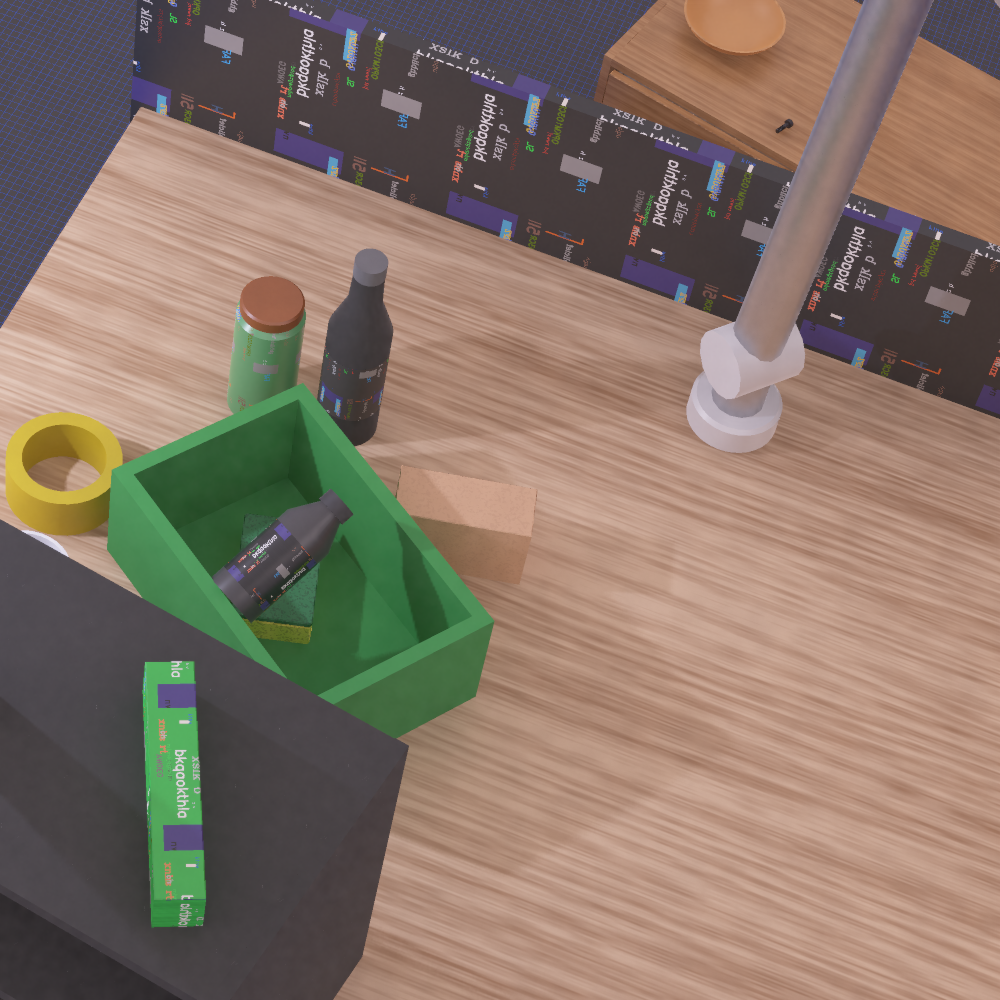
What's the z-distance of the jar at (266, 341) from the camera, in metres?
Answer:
It's about 2.61 m away.
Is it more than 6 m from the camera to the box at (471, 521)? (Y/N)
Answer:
N
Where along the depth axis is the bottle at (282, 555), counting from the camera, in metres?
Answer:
2.45 m.
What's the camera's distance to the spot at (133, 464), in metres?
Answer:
2.52 m, roughly.
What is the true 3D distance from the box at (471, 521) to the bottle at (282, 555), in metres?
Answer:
Estimated: 0.21 m.
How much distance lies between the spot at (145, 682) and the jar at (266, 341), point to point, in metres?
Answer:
It comes to 0.59 m.
